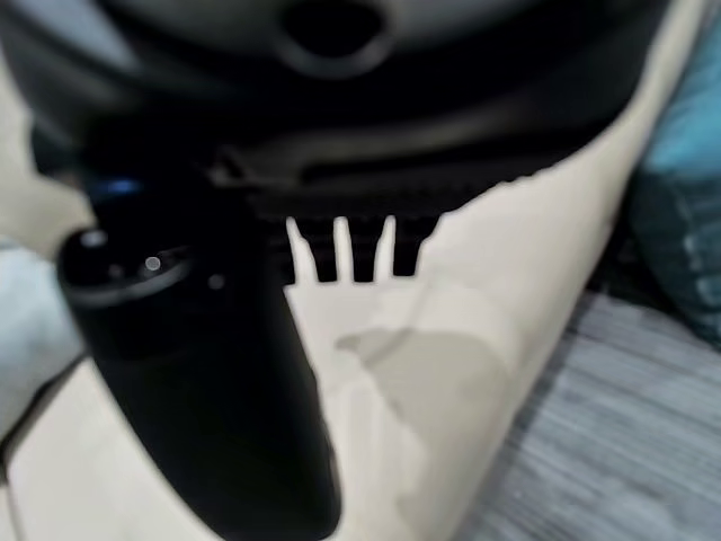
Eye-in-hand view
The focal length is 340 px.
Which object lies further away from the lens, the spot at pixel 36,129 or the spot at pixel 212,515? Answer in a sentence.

It's the spot at pixel 212,515.

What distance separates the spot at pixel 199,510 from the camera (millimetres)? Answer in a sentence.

It's 80 millimetres away.

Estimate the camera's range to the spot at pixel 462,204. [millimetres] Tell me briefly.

Around 76 millimetres.

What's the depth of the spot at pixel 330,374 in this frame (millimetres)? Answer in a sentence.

The camera is 220 millimetres from the spot at pixel 330,374.

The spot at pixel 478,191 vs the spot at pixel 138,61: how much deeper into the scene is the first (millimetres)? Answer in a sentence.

The gap is 29 millimetres.

